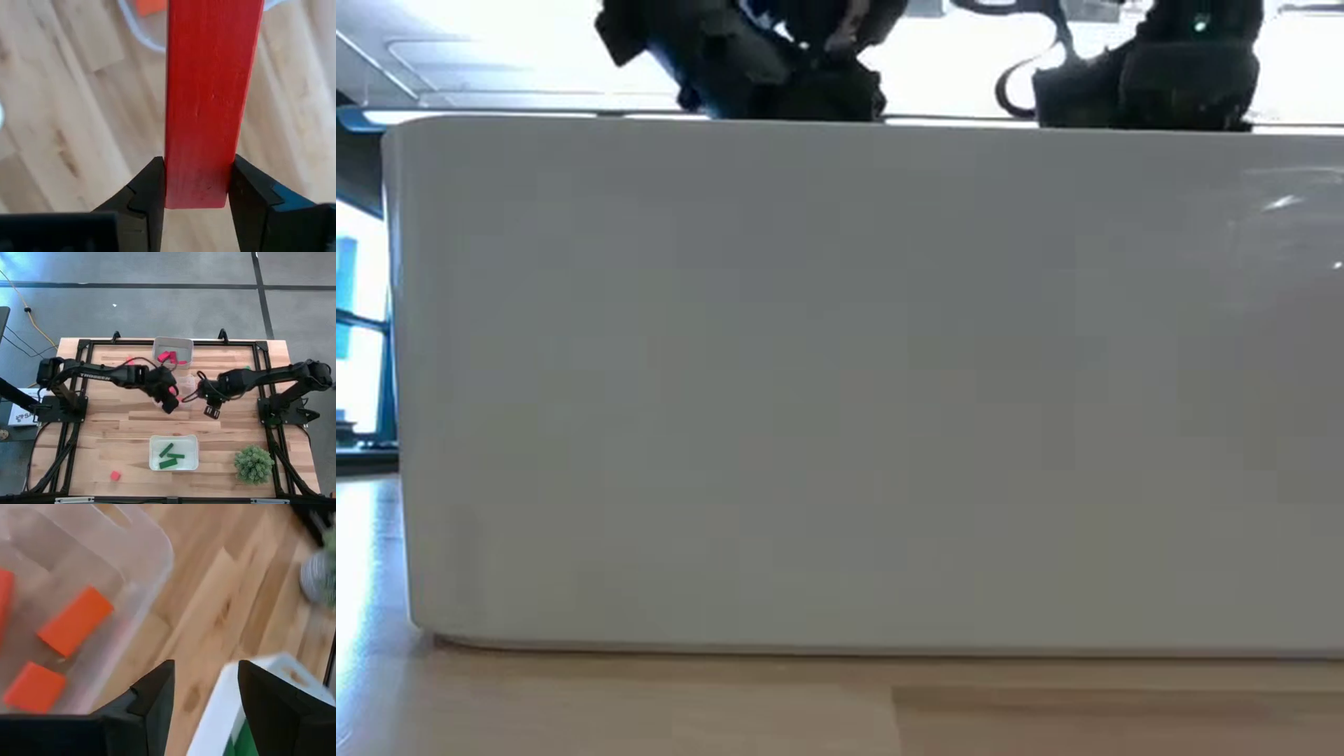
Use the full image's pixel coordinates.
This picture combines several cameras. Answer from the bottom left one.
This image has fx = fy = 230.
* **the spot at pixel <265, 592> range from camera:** 35 cm
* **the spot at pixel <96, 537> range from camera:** 23 cm
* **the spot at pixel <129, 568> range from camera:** 25 cm
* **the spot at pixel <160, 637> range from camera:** 26 cm
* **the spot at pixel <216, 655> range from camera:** 29 cm
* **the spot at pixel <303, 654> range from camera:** 37 cm
